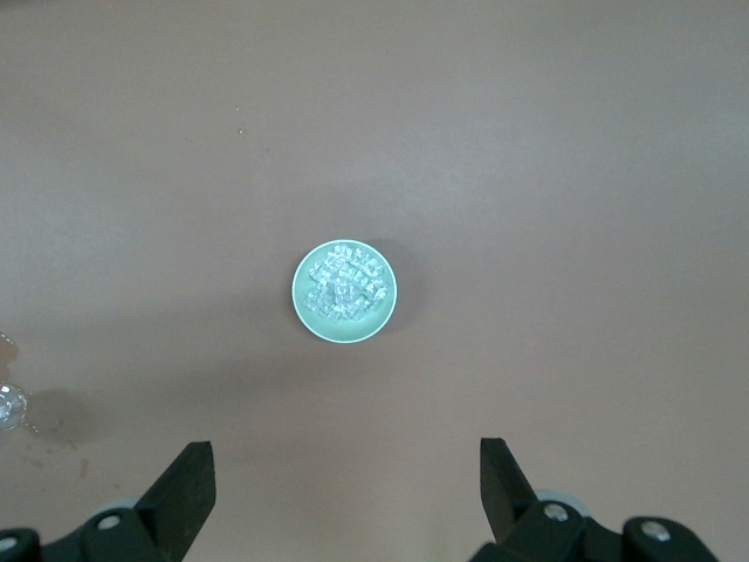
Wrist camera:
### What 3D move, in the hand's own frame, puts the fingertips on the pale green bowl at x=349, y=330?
2.2 centimetres to the left, 5.6 centimetres down, 44.2 centimetres forward.

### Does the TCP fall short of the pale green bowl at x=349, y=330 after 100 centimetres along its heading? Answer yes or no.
No.

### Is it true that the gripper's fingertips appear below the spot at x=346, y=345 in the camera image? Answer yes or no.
Yes.

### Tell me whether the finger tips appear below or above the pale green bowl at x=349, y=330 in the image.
Below.

